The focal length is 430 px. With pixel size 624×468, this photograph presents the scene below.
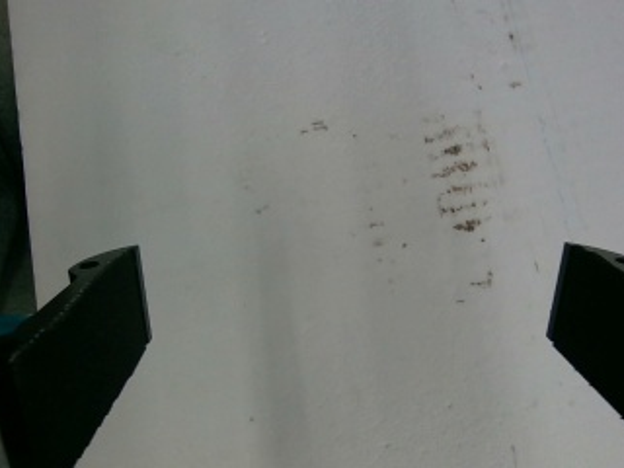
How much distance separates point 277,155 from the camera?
0.24 meters

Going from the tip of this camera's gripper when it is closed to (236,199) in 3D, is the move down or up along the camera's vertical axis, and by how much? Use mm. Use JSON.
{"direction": "up", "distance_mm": 25}

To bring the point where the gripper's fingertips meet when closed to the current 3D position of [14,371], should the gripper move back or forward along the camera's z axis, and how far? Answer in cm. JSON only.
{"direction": "back", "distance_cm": 5.6}

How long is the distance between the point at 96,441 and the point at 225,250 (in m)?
0.12

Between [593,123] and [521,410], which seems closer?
[521,410]

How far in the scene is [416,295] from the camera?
23.8 cm

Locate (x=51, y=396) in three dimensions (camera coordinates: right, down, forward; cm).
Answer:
(-4.0, 2.5, 6.4)

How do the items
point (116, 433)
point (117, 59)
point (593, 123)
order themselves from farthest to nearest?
1. point (593, 123)
2. point (117, 59)
3. point (116, 433)

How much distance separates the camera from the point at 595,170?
262mm

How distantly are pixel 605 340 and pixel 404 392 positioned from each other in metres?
0.16

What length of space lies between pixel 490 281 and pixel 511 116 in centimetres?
10.2

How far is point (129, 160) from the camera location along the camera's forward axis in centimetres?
22.9

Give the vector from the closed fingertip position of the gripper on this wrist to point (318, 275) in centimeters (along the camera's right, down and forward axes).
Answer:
(-0.2, 1.7, 12.0)

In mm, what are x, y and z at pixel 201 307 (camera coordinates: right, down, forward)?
(-58, 39, 223)

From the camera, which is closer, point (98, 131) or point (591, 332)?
point (591, 332)

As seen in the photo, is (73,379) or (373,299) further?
(373,299)

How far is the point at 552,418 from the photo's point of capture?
237mm

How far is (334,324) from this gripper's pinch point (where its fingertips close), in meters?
0.12

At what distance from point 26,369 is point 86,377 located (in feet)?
0.05

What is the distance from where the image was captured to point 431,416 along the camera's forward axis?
23.0 cm

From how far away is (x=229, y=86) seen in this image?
241 millimetres

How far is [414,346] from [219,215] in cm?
12.9

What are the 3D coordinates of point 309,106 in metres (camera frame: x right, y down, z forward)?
(-0.002, -0.074, 0.245)

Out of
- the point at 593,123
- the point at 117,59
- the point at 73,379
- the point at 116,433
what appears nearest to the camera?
the point at 73,379

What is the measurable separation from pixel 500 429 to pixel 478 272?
0.09m

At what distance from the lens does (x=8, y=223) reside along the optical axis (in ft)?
1.06

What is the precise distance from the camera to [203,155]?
0.23 metres
